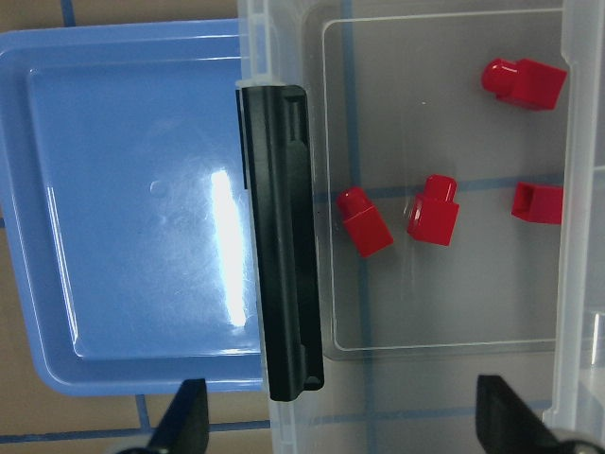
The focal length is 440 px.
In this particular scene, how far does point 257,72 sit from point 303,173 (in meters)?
0.06

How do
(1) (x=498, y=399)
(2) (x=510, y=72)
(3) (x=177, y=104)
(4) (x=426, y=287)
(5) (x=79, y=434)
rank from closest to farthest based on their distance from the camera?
(1) (x=498, y=399) < (2) (x=510, y=72) < (3) (x=177, y=104) < (4) (x=426, y=287) < (5) (x=79, y=434)

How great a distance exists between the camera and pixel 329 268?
1.372 feet

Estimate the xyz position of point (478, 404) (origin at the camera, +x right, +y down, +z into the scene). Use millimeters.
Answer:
(57, 57, 143)

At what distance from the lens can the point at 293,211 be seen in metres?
0.24

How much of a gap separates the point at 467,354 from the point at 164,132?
0.36 meters

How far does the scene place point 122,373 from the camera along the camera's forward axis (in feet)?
1.43

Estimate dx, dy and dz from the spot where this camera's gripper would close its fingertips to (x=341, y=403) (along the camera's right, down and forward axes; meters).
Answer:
(0.025, 0.121, 0.289)

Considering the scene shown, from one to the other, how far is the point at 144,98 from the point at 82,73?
0.189 ft

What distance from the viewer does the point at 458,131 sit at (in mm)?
389

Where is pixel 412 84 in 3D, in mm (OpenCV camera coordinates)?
(93, -125, 381)

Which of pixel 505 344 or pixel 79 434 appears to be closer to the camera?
pixel 505 344

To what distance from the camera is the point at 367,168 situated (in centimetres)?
39.8

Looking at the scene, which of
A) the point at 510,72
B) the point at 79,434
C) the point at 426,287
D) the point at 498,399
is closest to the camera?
the point at 498,399

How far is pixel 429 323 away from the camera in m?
0.43

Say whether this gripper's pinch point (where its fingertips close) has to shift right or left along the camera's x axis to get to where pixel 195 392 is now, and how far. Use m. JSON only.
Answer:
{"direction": "left", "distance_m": 0.046}

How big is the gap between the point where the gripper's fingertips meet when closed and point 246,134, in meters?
0.13

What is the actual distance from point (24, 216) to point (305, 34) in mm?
299

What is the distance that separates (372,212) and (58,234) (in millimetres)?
298

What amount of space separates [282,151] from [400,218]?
0.21 meters

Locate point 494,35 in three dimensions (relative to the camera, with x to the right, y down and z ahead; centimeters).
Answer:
(16.1, -16.4, 37.1)

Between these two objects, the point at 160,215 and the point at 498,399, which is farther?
the point at 160,215

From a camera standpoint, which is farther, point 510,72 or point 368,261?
point 368,261

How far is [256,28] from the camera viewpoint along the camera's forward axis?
220 millimetres

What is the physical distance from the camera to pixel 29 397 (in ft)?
1.51

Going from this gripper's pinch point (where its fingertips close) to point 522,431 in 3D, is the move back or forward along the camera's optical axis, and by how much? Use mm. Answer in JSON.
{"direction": "back", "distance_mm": 48}

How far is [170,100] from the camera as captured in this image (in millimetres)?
391
